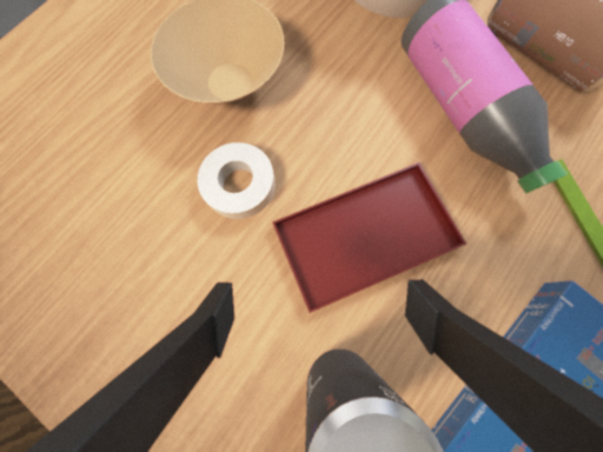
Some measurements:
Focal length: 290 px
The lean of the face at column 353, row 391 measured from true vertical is 0 degrees.
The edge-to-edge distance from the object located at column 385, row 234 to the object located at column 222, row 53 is 10.9 cm.
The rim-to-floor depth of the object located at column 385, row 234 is 0.9 cm.
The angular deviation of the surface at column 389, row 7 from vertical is 26 degrees.
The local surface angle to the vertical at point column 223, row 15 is 39 degrees.
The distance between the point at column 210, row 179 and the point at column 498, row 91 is 24.8 cm.
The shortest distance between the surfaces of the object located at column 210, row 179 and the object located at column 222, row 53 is 3.5 cm.
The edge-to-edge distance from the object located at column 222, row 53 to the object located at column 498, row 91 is 11.6 cm.
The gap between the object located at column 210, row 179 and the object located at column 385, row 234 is 1.8 cm.
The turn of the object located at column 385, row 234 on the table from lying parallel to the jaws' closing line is 22 degrees.
